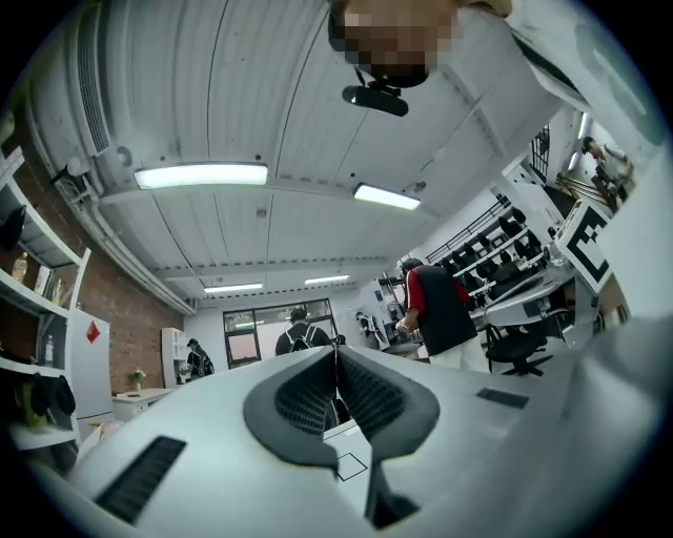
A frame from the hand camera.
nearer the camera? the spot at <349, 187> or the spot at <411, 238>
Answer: The closer one is the spot at <349, 187>.
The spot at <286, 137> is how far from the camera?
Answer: That's 1.28 m.
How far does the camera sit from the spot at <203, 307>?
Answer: I'd estimate 3.68 m.
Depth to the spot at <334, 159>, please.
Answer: Looks like 1.66 m.
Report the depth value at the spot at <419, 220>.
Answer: Roughly 3.35 m.
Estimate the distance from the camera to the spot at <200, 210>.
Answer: Estimated at 1.62 m.
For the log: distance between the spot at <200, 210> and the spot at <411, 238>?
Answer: Just about 4.47 m.
